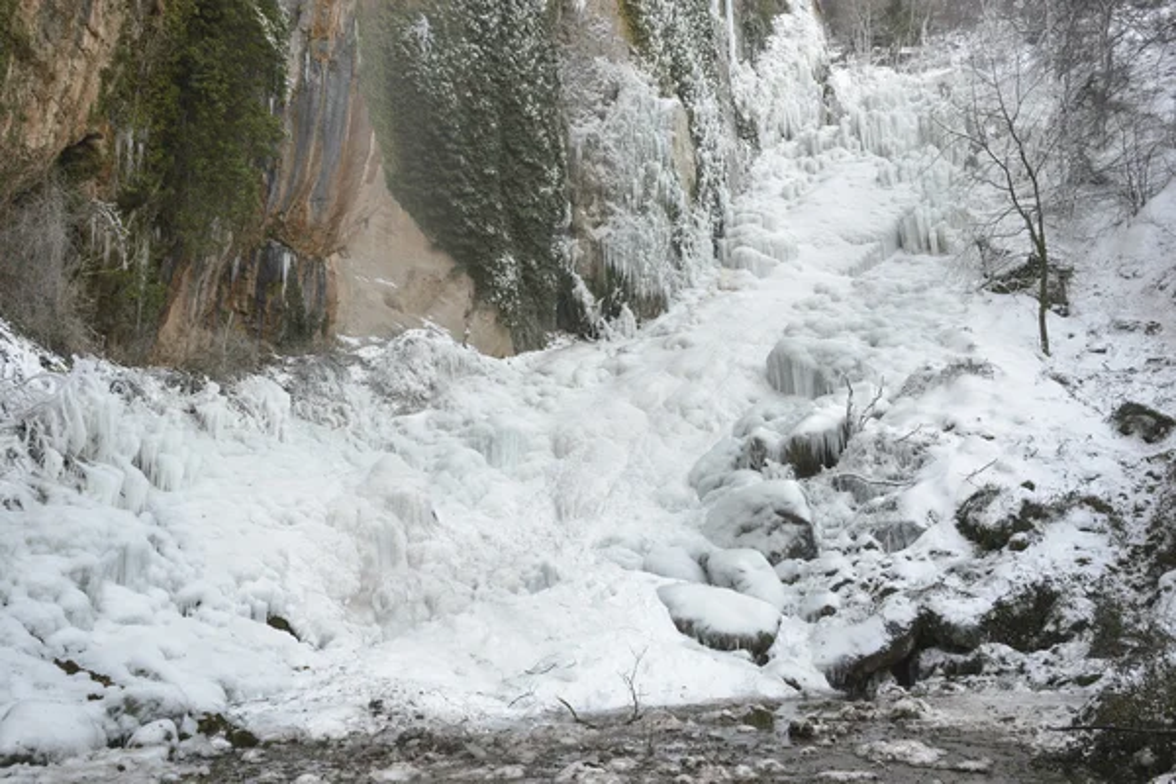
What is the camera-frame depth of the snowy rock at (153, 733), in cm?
591.2
